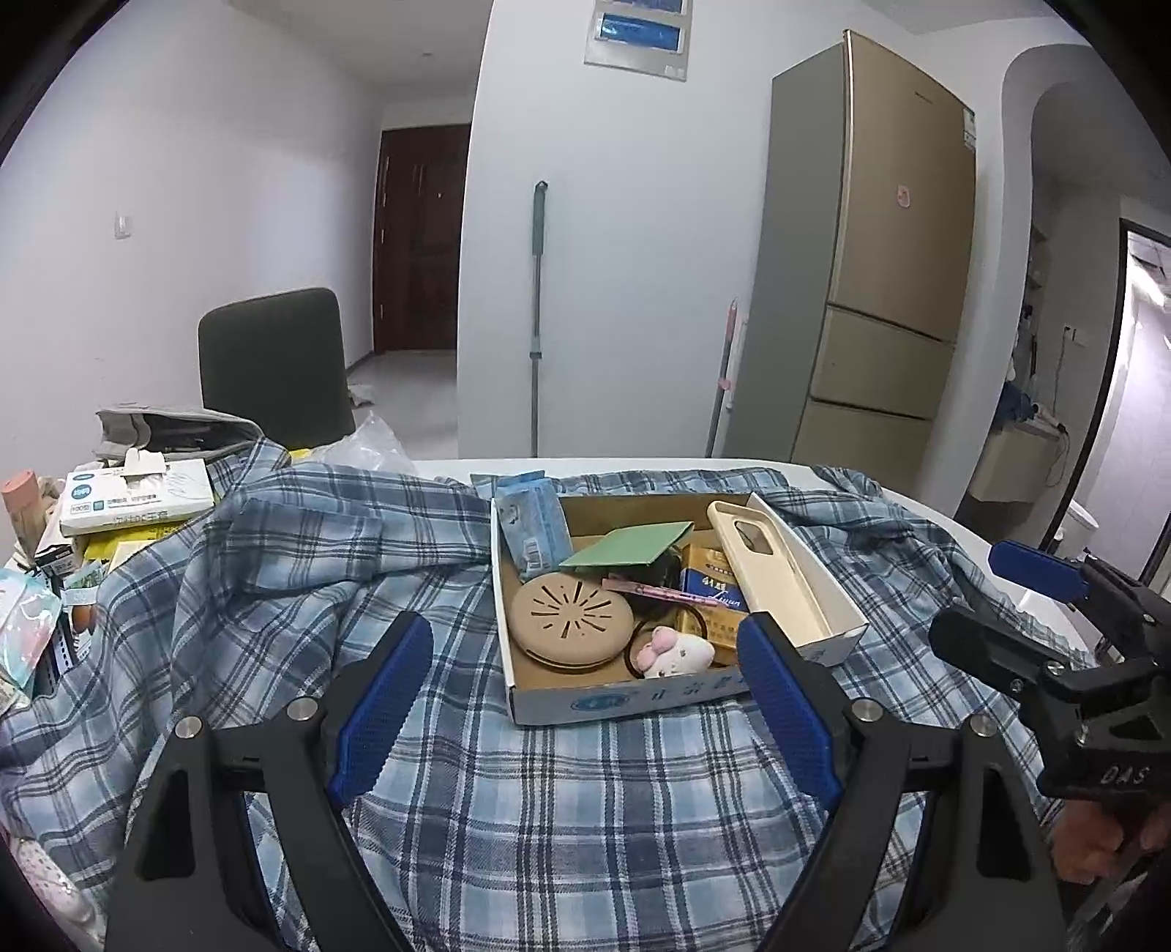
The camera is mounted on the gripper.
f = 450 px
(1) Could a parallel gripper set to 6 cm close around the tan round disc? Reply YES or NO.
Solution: NO
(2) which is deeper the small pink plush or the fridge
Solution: the fridge
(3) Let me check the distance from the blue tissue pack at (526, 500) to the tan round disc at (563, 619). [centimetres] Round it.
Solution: about 9 cm
